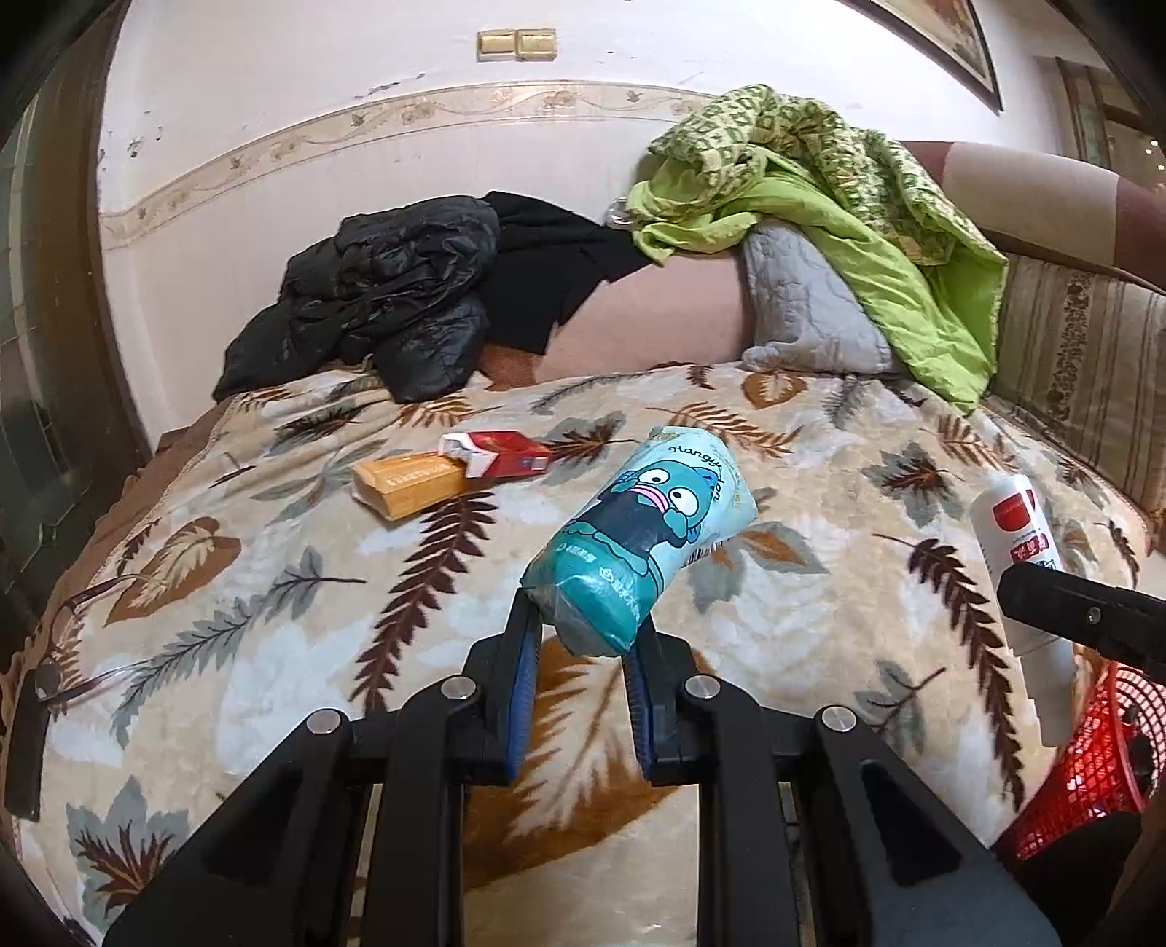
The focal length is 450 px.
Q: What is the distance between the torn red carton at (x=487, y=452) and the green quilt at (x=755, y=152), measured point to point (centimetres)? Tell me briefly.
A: The torn red carton at (x=487, y=452) and the green quilt at (x=755, y=152) are 77.9 centimetres apart.
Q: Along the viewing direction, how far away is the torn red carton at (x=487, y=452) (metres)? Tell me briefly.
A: The camera sees the torn red carton at (x=487, y=452) at a depth of 0.374 metres.
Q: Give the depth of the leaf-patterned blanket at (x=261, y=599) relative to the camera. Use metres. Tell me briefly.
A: From the lens, the leaf-patterned blanket at (x=261, y=599) is about 0.261 metres away.
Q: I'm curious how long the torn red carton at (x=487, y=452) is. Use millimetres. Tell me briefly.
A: From one end to the other, the torn red carton at (x=487, y=452) is roughly 100 millimetres.
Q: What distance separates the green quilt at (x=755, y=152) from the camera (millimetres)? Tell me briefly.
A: From where the picture was taken, the green quilt at (x=755, y=152) is about 634 millimetres away.
